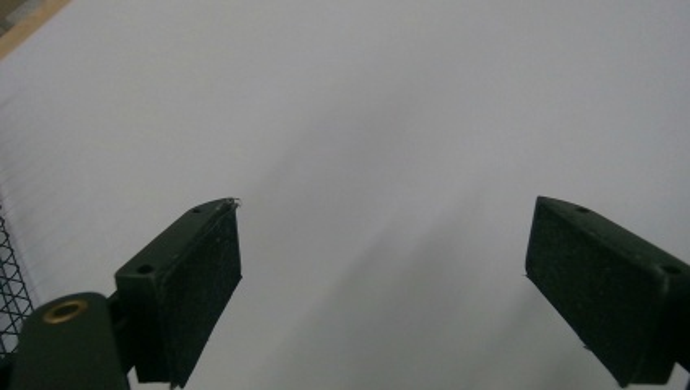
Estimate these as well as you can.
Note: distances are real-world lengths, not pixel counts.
Let me check the distance from the spot at pixel 65,119 to the spot at pixel 145,88.
6.6 cm
Give the depth of the spot at pixel 145,88 relative to the camera.
23.1 cm
Depth reading at the spot at pixel 275,64?
20.8 cm
So is the spot at pixel 296,56 further from the camera than 8 cm, would you say? Reply YES or NO.
YES
For my depth test, please say which of the spot at pixel 65,119 and the spot at pixel 272,151 is the farther object.
The spot at pixel 65,119
what is distance of the spot at pixel 513,294 to the camera
13.0 cm
I need to know if the spot at pixel 248,34 is closer than 30 cm to the camera. Reply YES or NO.
YES
The spot at pixel 296,56 is how far from the spot at pixel 513,294?
16.7 cm
